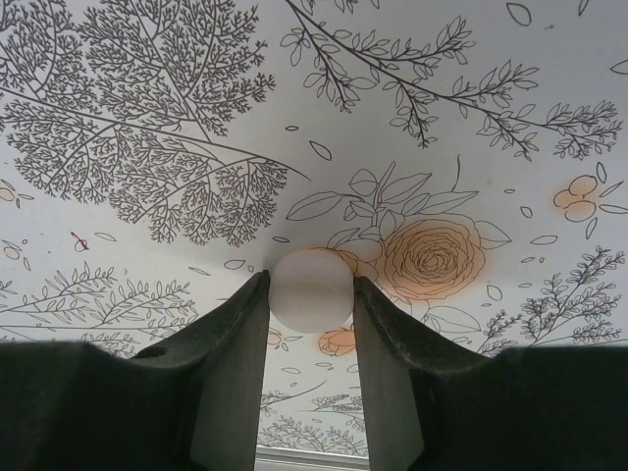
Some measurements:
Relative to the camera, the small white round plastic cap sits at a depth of 13.9 centimetres.
